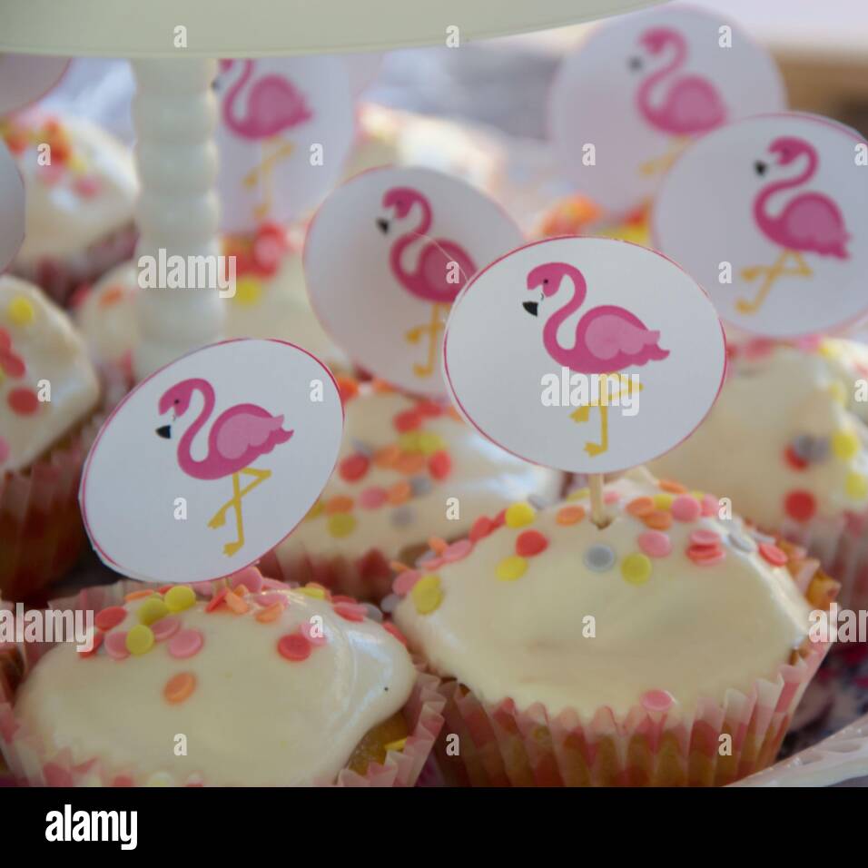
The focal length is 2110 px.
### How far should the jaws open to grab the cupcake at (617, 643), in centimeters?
Best guess: 6.9 centimeters.

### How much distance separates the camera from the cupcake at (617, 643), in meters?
0.355 meters.

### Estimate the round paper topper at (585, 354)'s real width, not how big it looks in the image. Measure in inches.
About 1.8 inches, judging by the image.

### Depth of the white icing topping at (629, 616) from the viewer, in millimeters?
357 millimeters.

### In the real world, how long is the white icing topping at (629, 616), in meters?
Maybe 0.070 meters.

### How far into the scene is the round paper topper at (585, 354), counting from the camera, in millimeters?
Somewhere near 344 millimeters.

